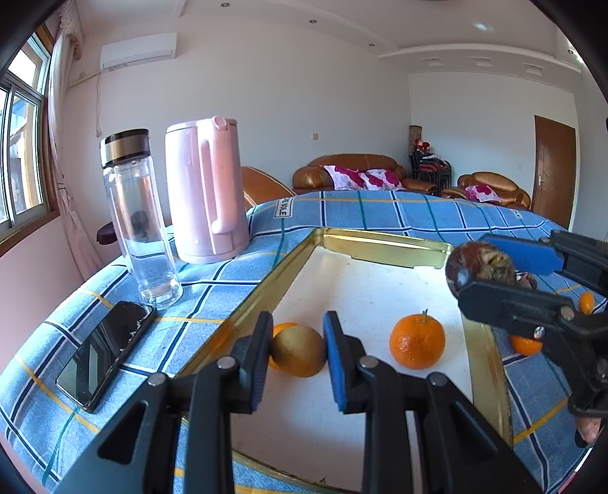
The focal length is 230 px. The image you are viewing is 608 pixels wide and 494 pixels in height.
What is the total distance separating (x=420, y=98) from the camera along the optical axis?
3.276 metres

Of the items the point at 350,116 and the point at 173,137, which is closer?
the point at 173,137

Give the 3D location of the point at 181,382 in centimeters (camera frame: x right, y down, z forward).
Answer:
(-4.3, 4.5, 6.9)

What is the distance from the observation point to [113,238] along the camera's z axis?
54.23 inches

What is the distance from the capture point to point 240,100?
2.018 m

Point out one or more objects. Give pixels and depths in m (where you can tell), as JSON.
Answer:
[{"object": "black phone", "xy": [106, 351]}, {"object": "clear bottle", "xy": [139, 224]}, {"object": "gold-rimmed tray", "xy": [380, 243], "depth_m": 0.299}, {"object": "pink kettle", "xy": [205, 189], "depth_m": 0.300}, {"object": "blue plaid cloth", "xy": [380, 212], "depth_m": 0.434}, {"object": "brownish-green round fruit", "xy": [298, 355], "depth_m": 0.095}]

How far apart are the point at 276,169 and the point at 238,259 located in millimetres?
2481

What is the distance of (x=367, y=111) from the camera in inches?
117.75

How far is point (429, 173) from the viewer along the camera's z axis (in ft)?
10.810

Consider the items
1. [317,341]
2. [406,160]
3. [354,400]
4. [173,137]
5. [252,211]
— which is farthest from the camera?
[406,160]

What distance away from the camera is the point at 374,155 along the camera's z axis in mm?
3079

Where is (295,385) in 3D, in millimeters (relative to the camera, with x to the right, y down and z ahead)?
(-1, 93, 154)

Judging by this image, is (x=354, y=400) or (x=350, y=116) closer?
(x=354, y=400)

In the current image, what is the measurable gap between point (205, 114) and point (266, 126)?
71.8 centimetres

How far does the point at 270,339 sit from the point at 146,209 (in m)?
0.214

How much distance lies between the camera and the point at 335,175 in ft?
8.008

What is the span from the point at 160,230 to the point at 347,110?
11.323 feet

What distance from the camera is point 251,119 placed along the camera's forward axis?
218.5cm
